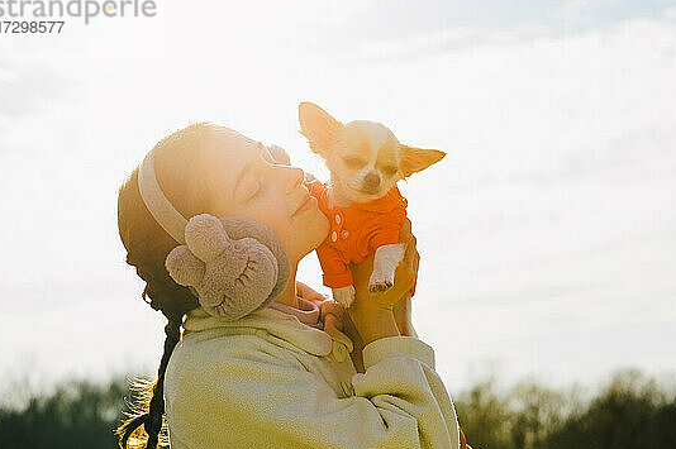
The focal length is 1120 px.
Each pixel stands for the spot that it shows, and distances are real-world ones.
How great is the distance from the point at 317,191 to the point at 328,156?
12 centimetres

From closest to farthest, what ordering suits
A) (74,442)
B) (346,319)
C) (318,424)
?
1. (318,424)
2. (346,319)
3. (74,442)

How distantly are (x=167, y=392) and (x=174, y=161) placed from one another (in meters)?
0.54

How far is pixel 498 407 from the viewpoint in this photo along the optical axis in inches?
342

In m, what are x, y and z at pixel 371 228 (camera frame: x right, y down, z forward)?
(0.09, 0.01, 2.98)

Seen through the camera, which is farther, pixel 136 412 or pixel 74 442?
pixel 74 442

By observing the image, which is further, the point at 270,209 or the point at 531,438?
the point at 531,438

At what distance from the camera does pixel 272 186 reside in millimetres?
2646

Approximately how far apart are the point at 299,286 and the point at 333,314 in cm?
19

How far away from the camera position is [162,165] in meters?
2.65

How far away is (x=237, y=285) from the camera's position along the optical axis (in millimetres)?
2433

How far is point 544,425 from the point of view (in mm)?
8792

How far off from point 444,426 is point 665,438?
716 centimetres

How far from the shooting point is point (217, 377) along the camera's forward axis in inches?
98.3

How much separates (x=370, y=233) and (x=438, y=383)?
57 centimetres

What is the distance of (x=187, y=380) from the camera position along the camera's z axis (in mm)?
2527

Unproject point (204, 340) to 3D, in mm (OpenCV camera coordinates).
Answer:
(-309, 270, 2599)

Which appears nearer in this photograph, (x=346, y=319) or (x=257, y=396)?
(x=257, y=396)

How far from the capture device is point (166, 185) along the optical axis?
263 centimetres

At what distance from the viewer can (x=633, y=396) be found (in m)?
9.07

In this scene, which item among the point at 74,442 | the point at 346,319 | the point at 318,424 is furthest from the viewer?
the point at 74,442

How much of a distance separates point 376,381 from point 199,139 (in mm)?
714

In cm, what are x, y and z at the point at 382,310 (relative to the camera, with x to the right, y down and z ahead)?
(11, 21, 277)
